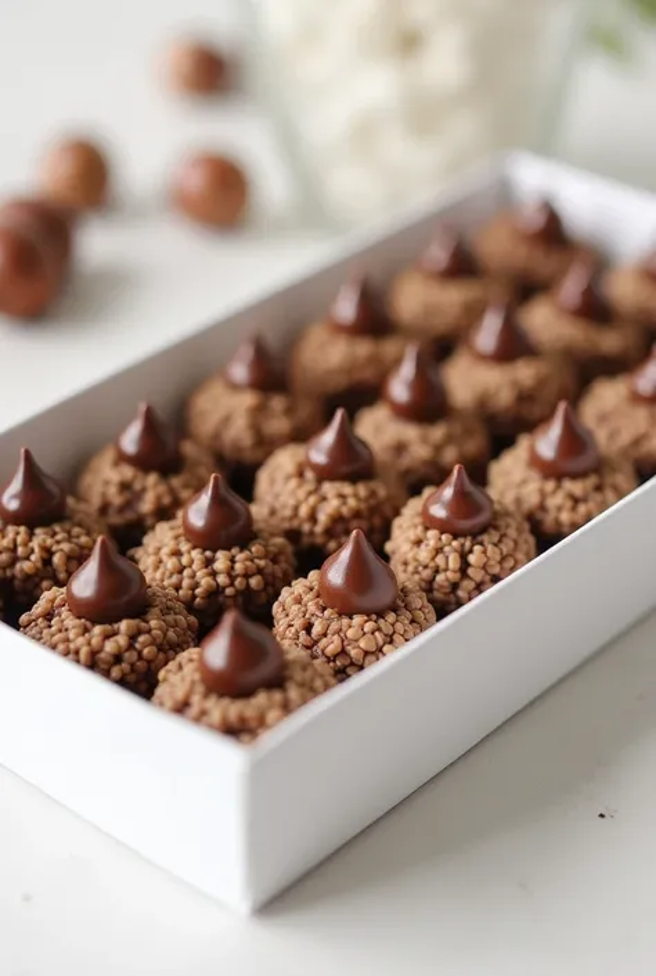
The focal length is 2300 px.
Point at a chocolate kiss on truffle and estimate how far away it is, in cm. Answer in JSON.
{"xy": [240, 658], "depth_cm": 37.7}
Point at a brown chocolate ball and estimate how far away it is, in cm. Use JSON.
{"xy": [211, 190], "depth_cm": 59.4}
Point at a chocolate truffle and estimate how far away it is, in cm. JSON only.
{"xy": [241, 680], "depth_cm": 37.7}
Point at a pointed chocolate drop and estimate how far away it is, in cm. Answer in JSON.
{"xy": [107, 587], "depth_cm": 39.7}
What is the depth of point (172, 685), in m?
0.39
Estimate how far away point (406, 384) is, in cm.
46.5
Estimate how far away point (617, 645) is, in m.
0.45
